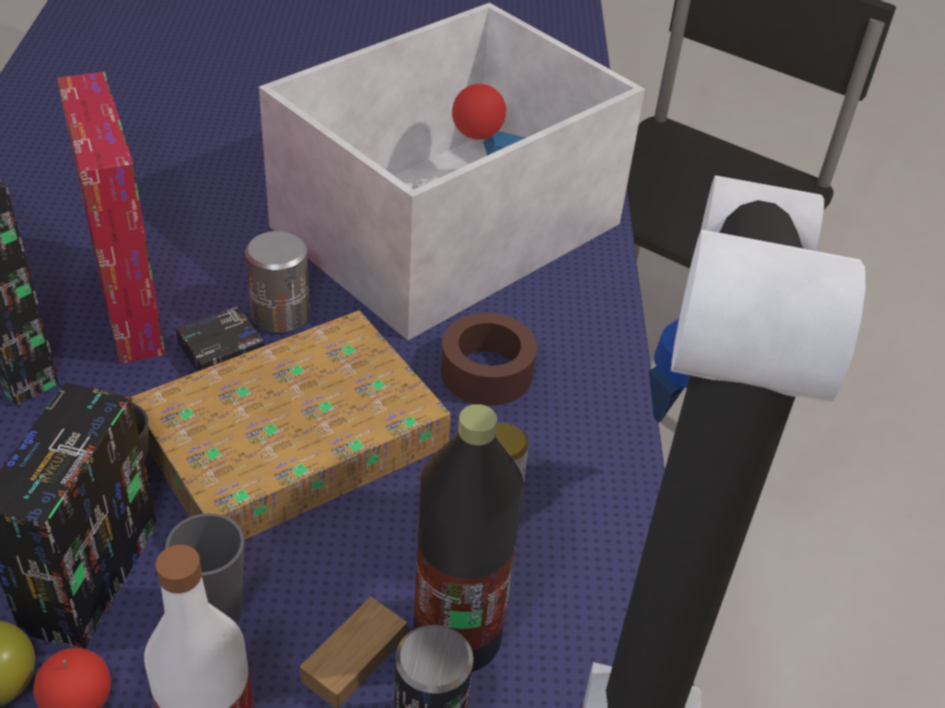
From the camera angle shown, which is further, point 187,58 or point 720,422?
point 187,58

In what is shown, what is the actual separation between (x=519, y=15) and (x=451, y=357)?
0.990 m

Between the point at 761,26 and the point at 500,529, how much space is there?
1580 millimetres

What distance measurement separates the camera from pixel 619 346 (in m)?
1.440

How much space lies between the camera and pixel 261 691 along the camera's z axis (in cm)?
105.6

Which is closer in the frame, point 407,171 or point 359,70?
point 359,70

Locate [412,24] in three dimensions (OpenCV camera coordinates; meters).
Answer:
(-0.108, -0.596, 2.037)

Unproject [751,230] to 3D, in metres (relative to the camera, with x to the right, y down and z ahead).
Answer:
(0.188, -0.083, 0.758)

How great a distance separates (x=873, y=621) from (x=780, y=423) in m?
1.596

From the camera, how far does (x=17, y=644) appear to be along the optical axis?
1009 millimetres

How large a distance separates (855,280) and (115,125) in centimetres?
89.4

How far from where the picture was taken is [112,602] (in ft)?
3.659

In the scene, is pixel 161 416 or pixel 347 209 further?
pixel 347 209

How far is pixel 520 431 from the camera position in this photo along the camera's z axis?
1.137m

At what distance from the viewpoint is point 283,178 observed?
4.863ft

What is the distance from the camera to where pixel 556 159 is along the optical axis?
1431mm

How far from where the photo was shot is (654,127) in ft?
7.965
